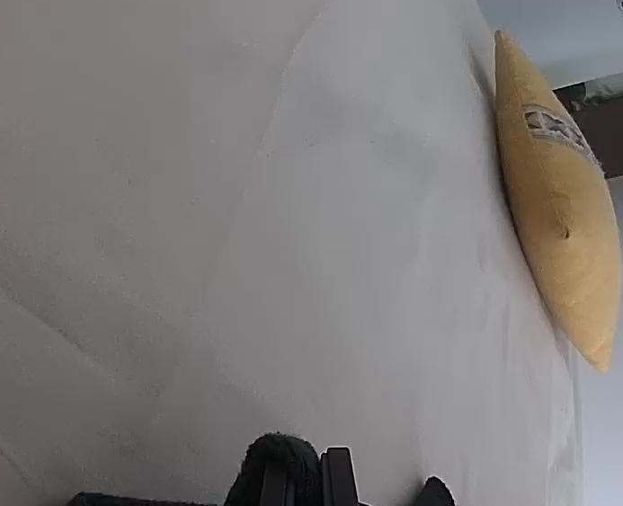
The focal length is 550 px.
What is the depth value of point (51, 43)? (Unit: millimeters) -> 130
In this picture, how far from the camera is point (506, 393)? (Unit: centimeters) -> 45.7
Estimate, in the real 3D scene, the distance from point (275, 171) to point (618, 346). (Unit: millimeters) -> 1932
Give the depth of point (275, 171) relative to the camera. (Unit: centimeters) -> 21.0
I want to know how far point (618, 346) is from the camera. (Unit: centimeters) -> 175.3
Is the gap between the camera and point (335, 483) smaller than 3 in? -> No.
